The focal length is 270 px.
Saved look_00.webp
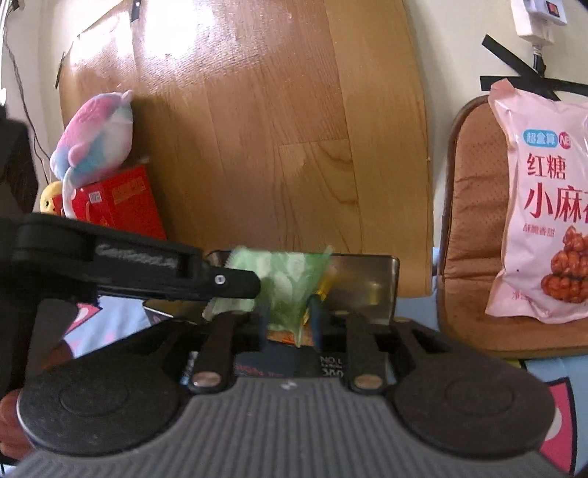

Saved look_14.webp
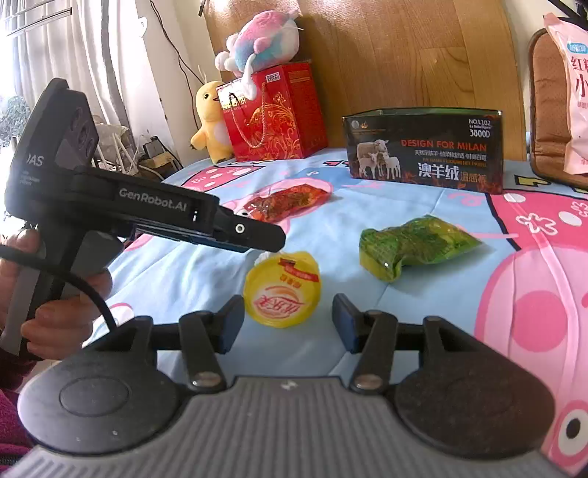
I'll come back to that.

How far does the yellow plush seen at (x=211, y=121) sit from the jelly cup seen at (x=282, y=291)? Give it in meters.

A string stretched from the jelly cup seen at (x=282, y=291) to the yellow plush seen at (x=211, y=121) would measure 0.618 metres.

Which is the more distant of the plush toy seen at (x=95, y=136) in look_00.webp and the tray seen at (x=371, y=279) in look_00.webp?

When the plush toy seen at (x=95, y=136) in look_00.webp and the tray seen at (x=371, y=279) in look_00.webp are compared by camera distance, the farther is the plush toy.

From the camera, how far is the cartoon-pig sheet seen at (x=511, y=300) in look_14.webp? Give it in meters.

The cartoon-pig sheet seen at (x=511, y=300) in look_14.webp is at a depth of 0.118 metres.

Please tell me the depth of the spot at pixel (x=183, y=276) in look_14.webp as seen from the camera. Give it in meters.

From where the picture was taken, the spot at pixel (x=183, y=276) in look_14.webp is about 0.240 metres away.

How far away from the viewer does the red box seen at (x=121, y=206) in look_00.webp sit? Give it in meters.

From the lens, the red box seen at (x=121, y=206) in look_00.webp is about 0.356 metres away.

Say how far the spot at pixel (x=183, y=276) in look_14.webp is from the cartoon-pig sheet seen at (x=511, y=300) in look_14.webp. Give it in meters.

The distance of the spot at pixel (x=183, y=276) in look_14.webp from the cartoon-pig sheet seen at (x=511, y=300) in look_14.webp is about 0.259 metres.

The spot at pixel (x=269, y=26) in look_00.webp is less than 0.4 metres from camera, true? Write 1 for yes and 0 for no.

1

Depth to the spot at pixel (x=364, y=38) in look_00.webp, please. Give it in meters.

From where the picture was taken, the spot at pixel (x=364, y=38) in look_00.webp is about 0.225 metres away.

